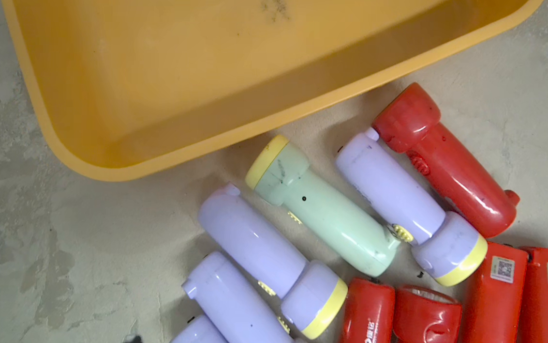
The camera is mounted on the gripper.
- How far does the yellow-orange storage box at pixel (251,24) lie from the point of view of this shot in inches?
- 11.2 inches.
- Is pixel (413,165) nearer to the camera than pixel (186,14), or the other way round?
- Pixel (413,165).
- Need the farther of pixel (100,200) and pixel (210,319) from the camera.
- Pixel (100,200).
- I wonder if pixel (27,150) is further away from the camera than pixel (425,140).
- Yes.
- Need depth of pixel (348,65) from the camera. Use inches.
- 10.7 inches.
